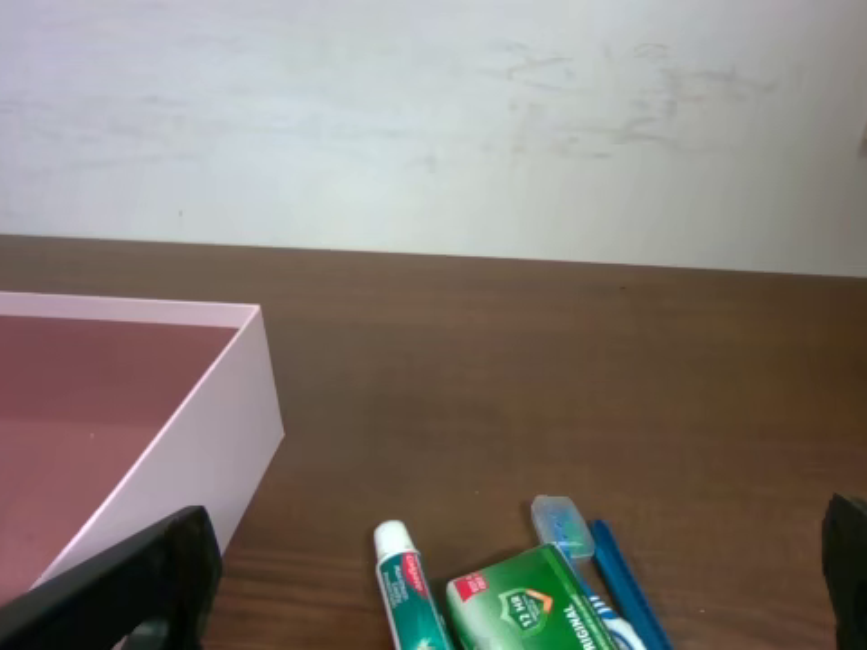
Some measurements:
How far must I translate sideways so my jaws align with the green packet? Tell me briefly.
0.7 cm right to line up with the green packet.

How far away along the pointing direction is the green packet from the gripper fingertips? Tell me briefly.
9.9 cm forward.

